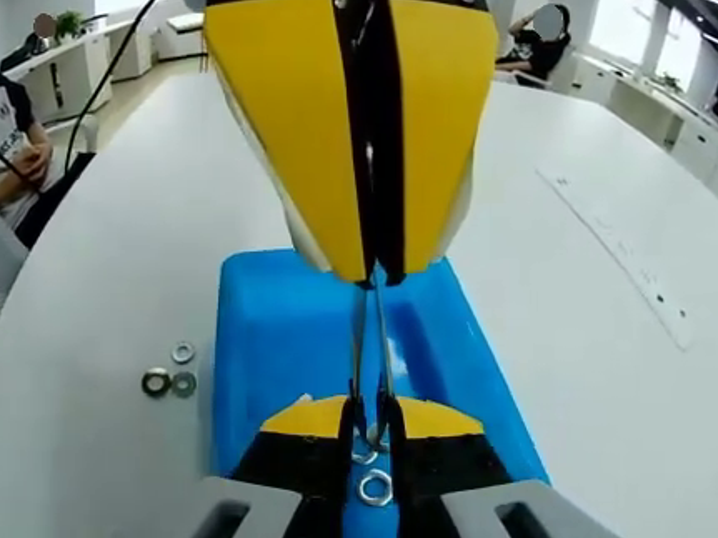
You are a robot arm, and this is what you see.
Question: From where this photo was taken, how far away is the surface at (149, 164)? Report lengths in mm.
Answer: 342

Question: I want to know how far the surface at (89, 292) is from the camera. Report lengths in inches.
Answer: 8.3

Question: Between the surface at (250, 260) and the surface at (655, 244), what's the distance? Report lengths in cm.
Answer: 43.8

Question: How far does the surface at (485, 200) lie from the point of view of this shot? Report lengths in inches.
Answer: 13.3

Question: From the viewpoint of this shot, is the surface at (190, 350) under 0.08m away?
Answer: No

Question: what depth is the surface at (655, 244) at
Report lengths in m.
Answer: 0.316

